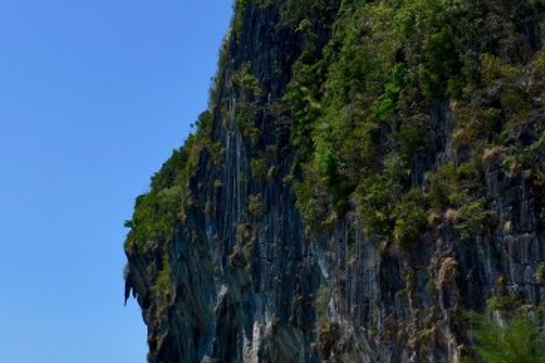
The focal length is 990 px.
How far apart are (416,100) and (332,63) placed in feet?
24.0

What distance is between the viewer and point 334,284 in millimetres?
40208

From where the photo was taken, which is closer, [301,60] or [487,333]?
[487,333]

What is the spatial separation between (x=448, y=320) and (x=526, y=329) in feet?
19.5

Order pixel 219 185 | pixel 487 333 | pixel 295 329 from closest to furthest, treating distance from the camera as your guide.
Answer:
pixel 487 333, pixel 295 329, pixel 219 185

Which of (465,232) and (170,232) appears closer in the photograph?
(465,232)

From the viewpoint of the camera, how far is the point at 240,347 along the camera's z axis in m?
50.4

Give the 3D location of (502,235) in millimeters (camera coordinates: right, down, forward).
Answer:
(7160, 1717, 31837)

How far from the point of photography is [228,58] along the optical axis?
5197 cm

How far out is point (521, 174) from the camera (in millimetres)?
31636

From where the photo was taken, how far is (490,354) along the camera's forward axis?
2734cm

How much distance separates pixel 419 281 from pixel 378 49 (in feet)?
31.4

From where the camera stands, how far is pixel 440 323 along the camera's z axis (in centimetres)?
3395

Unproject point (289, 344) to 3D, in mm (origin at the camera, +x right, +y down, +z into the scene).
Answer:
(743, 7314, 44521)

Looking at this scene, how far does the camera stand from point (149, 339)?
2533 inches

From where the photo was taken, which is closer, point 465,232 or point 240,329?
point 465,232

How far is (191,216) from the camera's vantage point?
2145 inches

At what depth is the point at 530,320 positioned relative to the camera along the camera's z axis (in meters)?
29.9

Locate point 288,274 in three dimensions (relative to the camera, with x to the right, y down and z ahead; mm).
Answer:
(662, 4108, 43843)

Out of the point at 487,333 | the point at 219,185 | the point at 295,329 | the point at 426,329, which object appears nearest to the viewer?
the point at 487,333

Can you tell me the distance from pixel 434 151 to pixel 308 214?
7.29 metres

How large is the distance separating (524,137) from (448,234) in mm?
4174

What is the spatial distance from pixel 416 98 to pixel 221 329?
799 inches
